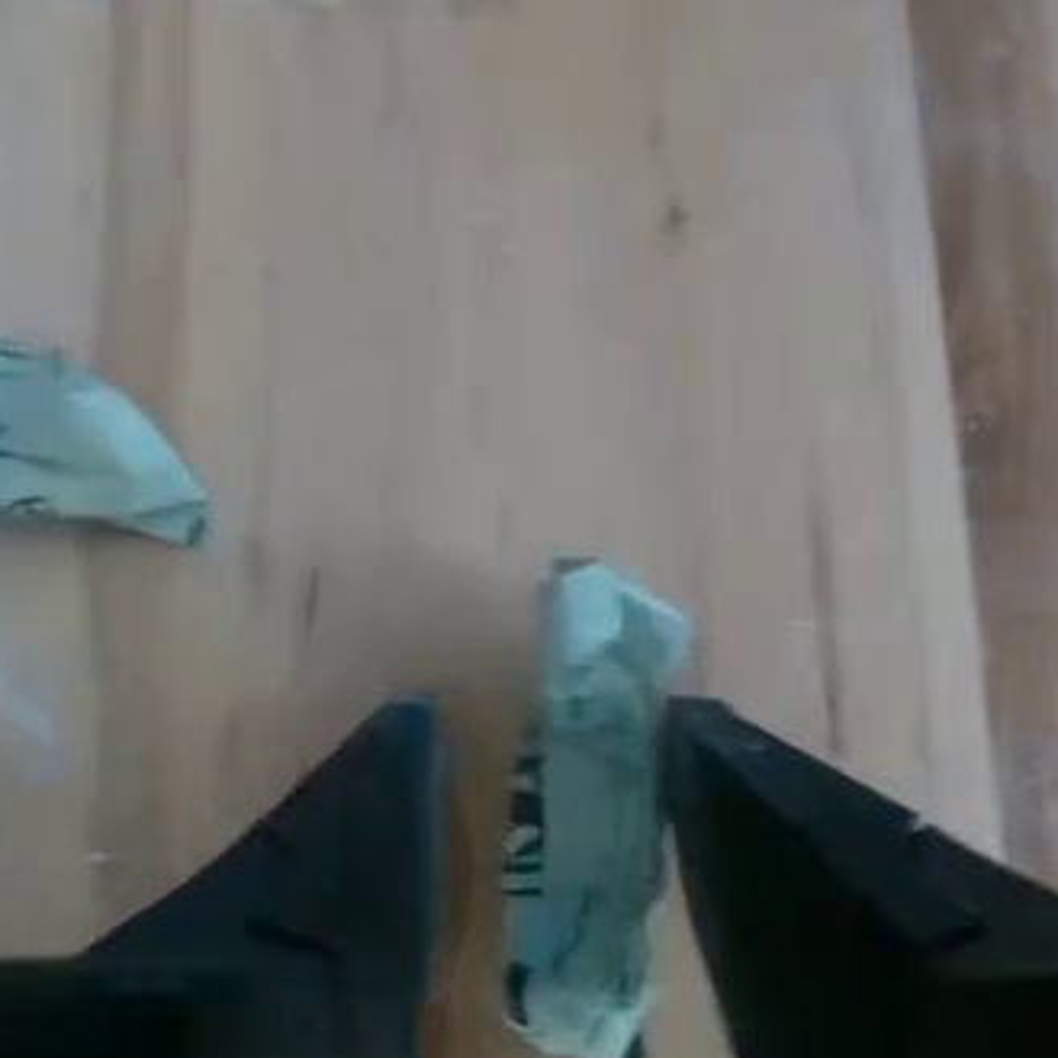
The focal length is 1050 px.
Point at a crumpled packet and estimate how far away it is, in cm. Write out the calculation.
Pixel: (586, 815)
Edge pixels: (561, 1055), (615, 569)
Apparent size = sqrt((615 - 561)^2 + (1055 - 569)^2) = 489 px
True size: about 4.0 cm
Depth = focal length * true size / apparent size = 1050 * 4.0 / 489 = 8.6 cm
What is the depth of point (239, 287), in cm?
11.0
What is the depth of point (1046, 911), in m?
0.06
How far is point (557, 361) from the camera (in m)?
0.11
